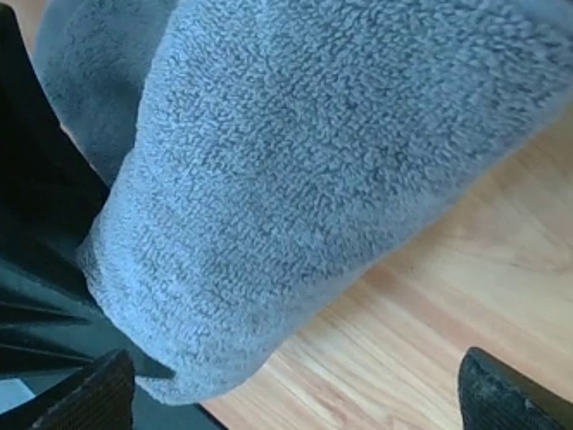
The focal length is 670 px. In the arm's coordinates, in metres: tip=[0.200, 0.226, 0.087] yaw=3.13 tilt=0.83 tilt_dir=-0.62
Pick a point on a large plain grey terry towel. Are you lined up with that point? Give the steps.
Large plain grey terry towel: pixel (294, 54)
Spot straight below the gripper: (468, 265)
Gap right in the picture: about -0.008 m
Gap up in the picture: about 0.065 m
Picture right, in the arm's axes = (cos(yaw), sin(yaw)) = (cos(3.13), sin(3.13)) = (-1.000, 0.012)
Picture up, in the arm's axes = (-sin(yaw), cos(yaw)) = (-0.012, -1.000)
Move = gap right * picture right + gap up * picture up = -0.008 * (-1.000, 0.012) + 0.065 * (-0.012, -1.000) = (0.007, -0.065) m
Goal = tip + move = (0.200, 0.226) + (0.007, -0.065) = (0.207, 0.161) m
Distance to move = sqrt(0.007^2 + (-0.065)^2) = 0.065 m
Lined up (within 0.02 m)? 0.065 >= 0.02, so no
